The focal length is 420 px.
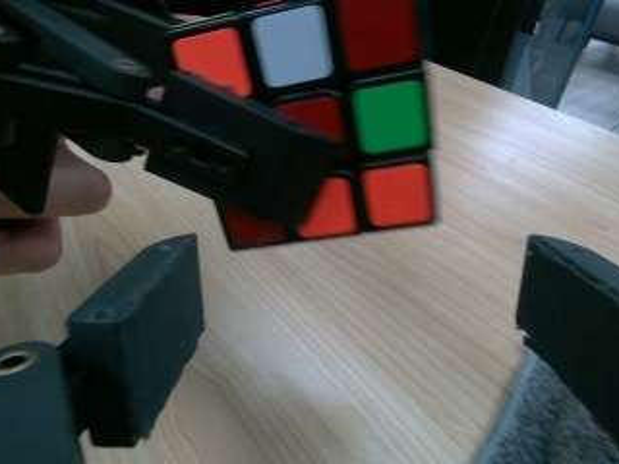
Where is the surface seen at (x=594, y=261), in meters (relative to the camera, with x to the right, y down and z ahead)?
(0.064, 0.007, 0.091)

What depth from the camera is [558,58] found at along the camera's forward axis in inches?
62.30

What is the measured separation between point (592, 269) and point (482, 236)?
7.85 inches

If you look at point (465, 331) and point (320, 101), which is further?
point (465, 331)

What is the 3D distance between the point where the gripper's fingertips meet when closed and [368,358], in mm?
107

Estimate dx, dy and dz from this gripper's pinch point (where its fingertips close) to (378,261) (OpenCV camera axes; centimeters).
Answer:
(2.9, 1.2, 14.4)

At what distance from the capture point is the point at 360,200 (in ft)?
0.289

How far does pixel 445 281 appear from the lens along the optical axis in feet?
0.805

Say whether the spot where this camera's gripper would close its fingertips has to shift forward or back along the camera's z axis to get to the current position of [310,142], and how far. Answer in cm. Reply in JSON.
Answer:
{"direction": "back", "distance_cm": 3.5}

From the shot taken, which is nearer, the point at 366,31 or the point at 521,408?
the point at 366,31

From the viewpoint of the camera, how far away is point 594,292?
0.273ft

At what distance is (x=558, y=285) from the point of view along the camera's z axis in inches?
3.71

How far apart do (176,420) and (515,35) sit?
141.6 centimetres

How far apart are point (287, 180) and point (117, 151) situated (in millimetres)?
31

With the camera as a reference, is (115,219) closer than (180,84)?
No

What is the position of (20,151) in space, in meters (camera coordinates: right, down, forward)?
(-0.060, -0.017, 0.089)

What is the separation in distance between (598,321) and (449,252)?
185 millimetres

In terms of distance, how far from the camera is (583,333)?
8.7cm

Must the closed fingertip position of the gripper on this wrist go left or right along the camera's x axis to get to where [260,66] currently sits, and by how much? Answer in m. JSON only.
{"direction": "left", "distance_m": 0.023}

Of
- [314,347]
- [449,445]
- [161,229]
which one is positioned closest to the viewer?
[449,445]

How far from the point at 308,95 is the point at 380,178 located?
0.86 inches

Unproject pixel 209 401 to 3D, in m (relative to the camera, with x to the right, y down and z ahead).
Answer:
(-0.043, 0.073, 0.184)

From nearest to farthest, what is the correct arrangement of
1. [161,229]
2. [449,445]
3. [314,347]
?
1. [449,445]
2. [314,347]
3. [161,229]

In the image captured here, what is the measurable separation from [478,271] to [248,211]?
207mm

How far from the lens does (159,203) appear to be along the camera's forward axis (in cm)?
29.0

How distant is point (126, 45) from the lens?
0.122 metres

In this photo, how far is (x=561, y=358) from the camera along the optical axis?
9.4cm
